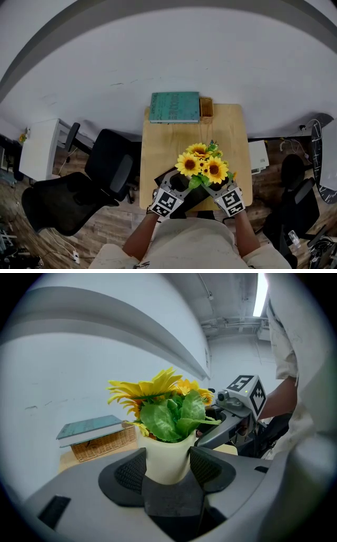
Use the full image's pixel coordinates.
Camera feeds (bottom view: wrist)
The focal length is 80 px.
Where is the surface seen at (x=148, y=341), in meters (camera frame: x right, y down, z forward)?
(-0.166, -0.555, 0.525)

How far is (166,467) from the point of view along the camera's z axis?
0.09 meters

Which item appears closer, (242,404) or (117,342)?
(242,404)

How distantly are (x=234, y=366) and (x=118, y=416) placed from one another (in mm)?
3212

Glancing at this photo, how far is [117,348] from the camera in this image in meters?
0.36

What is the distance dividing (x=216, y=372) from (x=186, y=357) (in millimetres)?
2008

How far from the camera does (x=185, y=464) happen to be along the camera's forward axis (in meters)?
0.10

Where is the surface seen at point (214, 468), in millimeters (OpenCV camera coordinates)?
(38, 50, 52)

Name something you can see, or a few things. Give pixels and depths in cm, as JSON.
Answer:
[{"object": "pot", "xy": [166, 458], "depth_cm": 8.5}]

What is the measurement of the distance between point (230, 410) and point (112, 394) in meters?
0.52

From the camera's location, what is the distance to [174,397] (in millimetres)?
104

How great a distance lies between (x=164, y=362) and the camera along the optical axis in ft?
2.36

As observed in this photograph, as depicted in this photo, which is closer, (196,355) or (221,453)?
(221,453)

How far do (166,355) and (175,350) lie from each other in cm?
17.2

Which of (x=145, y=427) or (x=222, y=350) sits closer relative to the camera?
(x=145, y=427)

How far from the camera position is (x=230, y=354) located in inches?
76.47

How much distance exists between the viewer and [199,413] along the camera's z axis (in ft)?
0.31

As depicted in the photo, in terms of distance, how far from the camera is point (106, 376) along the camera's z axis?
348 mm
